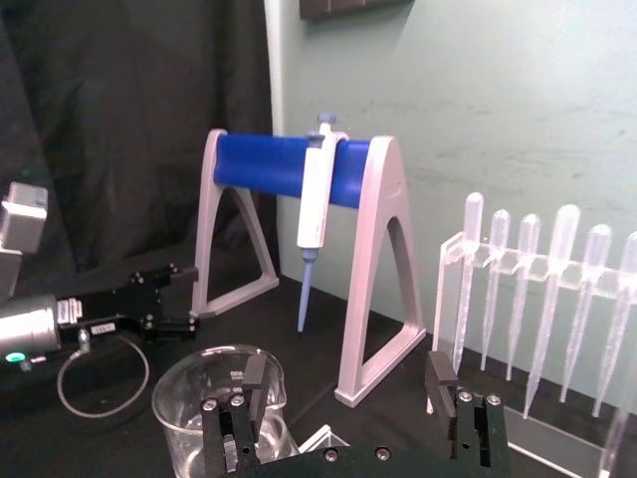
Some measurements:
Which of the surface at (x=547, y=357) and the surface at (x=118, y=327) is at the front, depth-wise?
A) the surface at (x=118, y=327)
B) the surface at (x=547, y=357)
A
Which of the surface at (x=535, y=327) and the surface at (x=96, y=448) is at the front, depth-wise?
A) the surface at (x=96, y=448)
B) the surface at (x=535, y=327)
A
Which of the surface at (x=605, y=290) and the surface at (x=519, y=412) is at the front, depth-wise?
A) the surface at (x=605, y=290)
B) the surface at (x=519, y=412)
A
